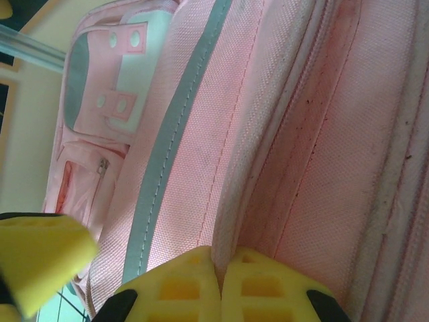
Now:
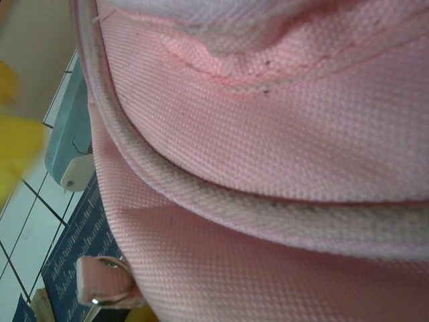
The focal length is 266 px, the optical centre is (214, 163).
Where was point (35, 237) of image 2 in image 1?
out of view
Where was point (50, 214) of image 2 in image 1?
[74, 310]
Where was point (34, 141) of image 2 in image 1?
out of view
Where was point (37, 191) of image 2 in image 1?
[61, 292]
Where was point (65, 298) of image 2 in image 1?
out of view
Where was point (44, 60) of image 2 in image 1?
[38, 183]
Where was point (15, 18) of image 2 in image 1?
[10, 163]
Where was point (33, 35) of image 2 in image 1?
[25, 169]
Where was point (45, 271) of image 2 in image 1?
out of view
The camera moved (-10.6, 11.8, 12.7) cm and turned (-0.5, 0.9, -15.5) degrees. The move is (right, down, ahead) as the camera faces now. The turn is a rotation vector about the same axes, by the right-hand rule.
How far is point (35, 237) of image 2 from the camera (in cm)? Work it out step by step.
Same point in image 1: out of view, so can't triangulate
Estimated depth ≈ 35.4 cm
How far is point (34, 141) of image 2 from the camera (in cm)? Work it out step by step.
Same point in image 1: out of view, so can't triangulate
Estimated depth ≈ 10.0 cm
